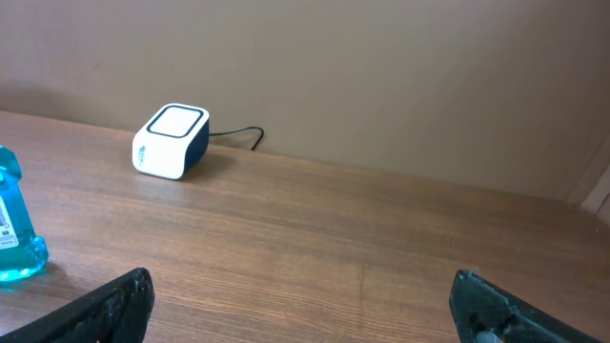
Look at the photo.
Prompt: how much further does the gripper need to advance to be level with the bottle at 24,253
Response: 15.1 cm.

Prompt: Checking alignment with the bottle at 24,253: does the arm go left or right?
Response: Left.

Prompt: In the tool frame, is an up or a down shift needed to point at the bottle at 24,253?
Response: Down.

